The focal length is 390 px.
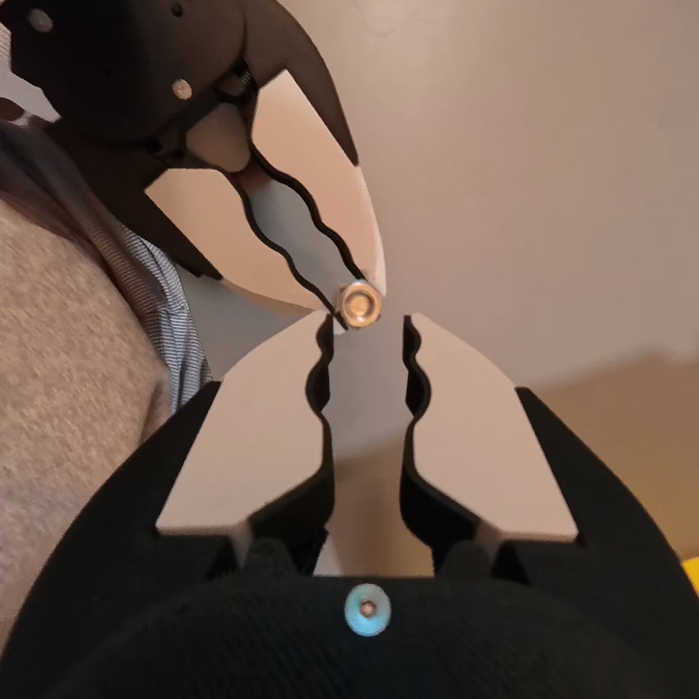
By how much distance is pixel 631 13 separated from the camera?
242 millimetres

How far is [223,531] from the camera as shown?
0.065 metres

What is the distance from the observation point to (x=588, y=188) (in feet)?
0.823

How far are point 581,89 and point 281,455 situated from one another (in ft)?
1.008

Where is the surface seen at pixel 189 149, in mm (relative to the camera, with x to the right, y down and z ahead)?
(-66, -84, 165)

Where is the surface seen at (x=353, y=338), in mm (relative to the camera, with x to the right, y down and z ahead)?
(4, -8, 263)

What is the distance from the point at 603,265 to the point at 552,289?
0.038 metres

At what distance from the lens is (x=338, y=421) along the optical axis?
26.7 cm

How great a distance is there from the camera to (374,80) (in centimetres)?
25.1

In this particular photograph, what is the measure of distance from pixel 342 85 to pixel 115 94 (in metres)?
0.165

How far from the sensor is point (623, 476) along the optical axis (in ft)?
0.860

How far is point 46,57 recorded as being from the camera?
0.422 ft

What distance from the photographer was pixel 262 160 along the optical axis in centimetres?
14.8

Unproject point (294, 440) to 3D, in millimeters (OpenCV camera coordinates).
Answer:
(-11, 18, 81)

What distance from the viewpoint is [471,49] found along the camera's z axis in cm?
24.8

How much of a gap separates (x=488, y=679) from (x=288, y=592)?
0.085 feet

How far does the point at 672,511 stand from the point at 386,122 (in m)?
0.330

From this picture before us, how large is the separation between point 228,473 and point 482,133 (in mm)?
267
